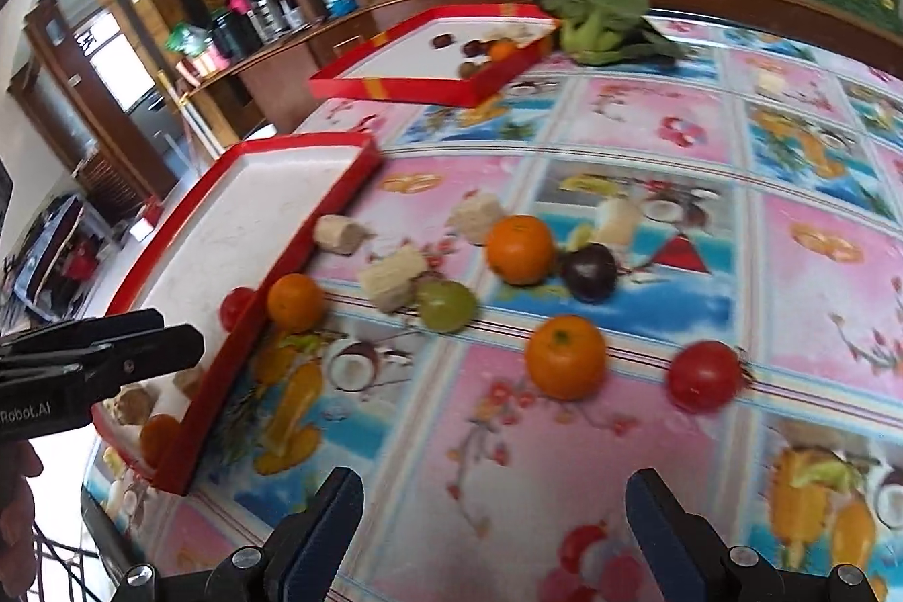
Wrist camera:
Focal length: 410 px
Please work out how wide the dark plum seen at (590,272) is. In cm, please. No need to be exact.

Around 3 cm, I'd say.

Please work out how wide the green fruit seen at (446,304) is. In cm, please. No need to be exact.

Around 3 cm, I'd say.

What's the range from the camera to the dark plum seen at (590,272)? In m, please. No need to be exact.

Somewhere near 0.18 m.

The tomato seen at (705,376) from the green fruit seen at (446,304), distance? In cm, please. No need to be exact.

About 12 cm apart.

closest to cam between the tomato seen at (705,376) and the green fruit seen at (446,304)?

The tomato is closer to the camera.

